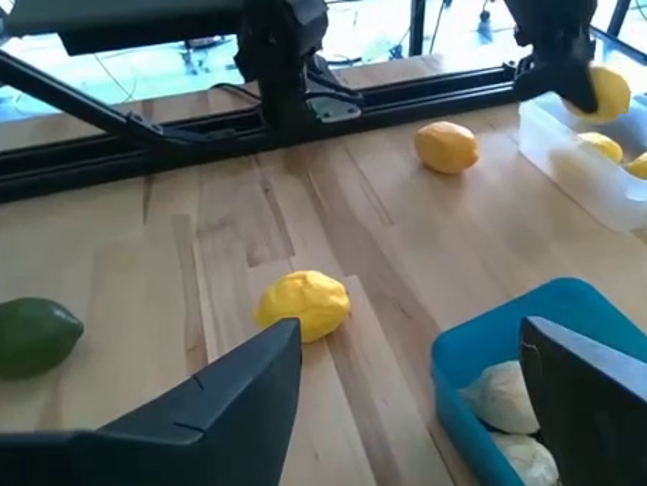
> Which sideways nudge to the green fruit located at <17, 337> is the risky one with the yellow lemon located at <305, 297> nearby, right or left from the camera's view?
Right
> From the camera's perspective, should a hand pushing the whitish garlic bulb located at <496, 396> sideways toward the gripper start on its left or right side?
Right
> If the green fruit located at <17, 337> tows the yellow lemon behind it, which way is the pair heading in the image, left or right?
Left
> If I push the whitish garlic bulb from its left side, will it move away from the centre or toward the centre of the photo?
Away from the centre
